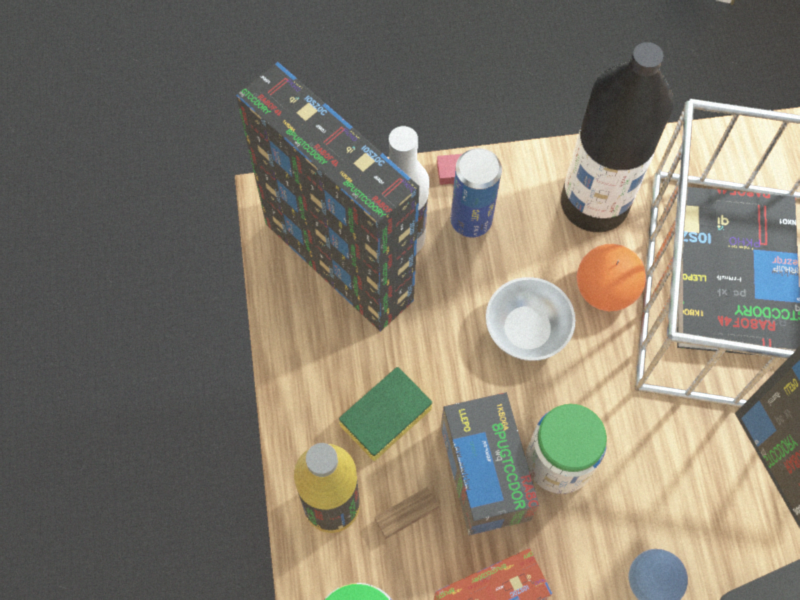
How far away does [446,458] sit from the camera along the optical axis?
1.262m

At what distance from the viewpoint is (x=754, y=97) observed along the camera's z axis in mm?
2332

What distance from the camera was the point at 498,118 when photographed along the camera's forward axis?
7.567 ft

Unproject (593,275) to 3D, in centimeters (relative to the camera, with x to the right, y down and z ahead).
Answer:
(22.5, -2.8, 128.2)

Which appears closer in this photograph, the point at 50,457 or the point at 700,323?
the point at 700,323

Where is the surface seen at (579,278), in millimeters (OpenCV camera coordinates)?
(212, -25, 1303)

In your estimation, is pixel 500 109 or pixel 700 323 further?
pixel 500 109

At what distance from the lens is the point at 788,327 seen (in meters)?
1.296

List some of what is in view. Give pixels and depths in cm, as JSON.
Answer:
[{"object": "can", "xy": [475, 192], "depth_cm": 126.0}, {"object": "bottle", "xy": [617, 141], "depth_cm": 118.2}]

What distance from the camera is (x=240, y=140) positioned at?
7.482 ft

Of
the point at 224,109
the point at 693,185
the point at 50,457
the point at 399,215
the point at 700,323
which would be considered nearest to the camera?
the point at 399,215

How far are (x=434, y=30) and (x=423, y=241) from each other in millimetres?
1157

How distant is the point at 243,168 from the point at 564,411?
1248 millimetres

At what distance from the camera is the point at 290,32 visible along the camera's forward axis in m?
2.387

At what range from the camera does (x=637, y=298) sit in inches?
51.25

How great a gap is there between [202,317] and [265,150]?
1007mm

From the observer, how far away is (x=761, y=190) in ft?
4.557

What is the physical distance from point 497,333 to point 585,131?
0.258 meters
